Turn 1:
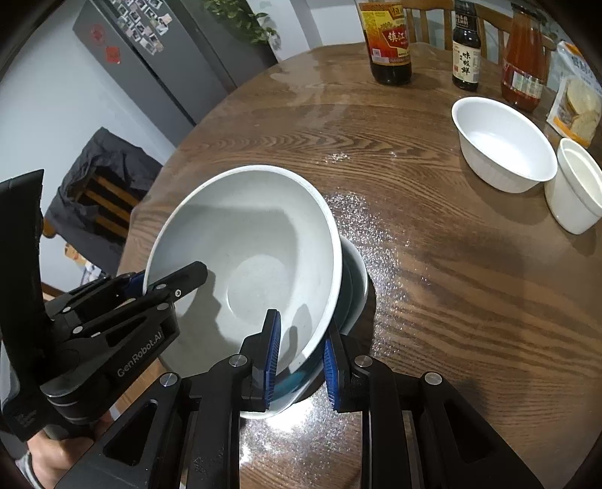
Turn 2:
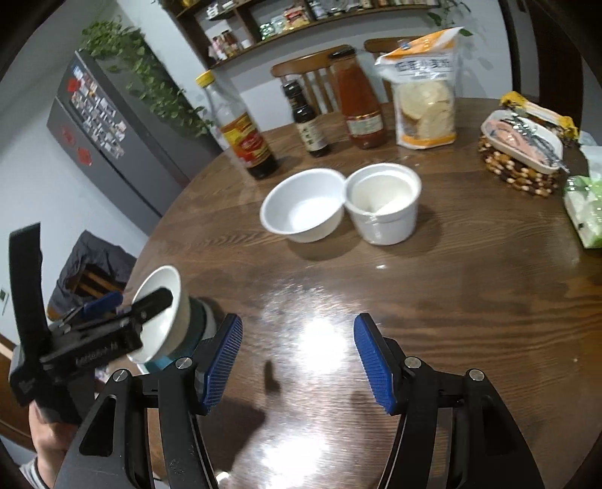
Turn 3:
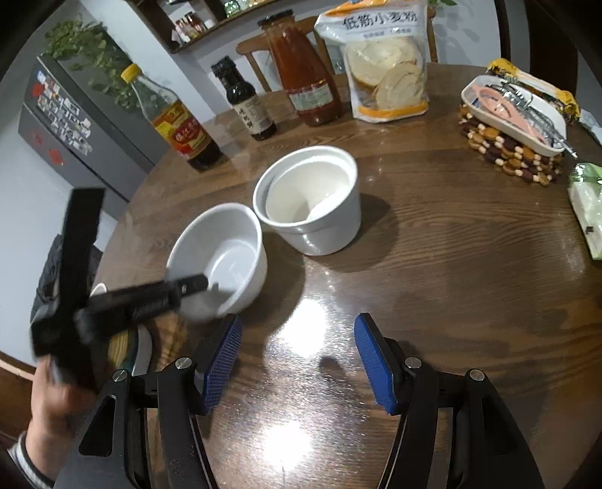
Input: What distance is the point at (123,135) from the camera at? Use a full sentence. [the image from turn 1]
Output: Measured from the camera, the point at (123,135) is 44.6 inches away.
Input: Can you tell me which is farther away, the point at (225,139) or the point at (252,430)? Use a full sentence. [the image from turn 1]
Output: From the camera's viewpoint, the farther of the point at (225,139) and the point at (252,430) is the point at (225,139).
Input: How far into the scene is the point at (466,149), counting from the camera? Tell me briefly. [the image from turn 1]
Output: The point at (466,149) is at a depth of 5.8 inches.
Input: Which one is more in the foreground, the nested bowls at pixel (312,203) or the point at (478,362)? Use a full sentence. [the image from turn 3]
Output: Comparing the nested bowls at pixel (312,203) and the point at (478,362), the smaller distance from the camera belongs to the point at (478,362).
